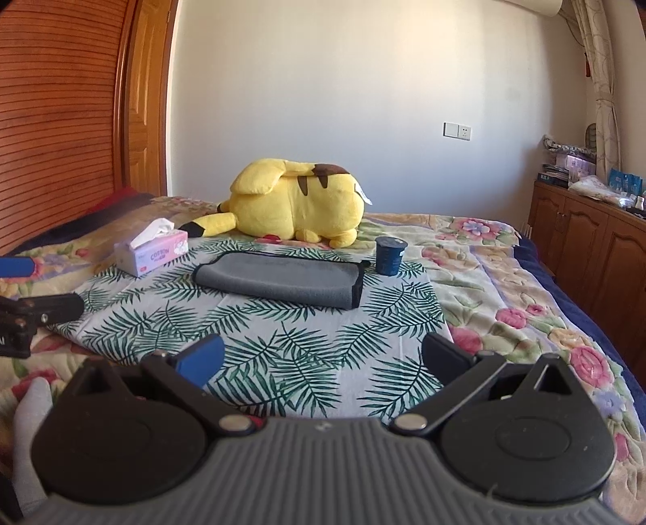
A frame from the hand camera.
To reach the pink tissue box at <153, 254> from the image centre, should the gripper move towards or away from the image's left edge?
Towards
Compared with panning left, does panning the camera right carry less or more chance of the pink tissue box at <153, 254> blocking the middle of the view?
Less
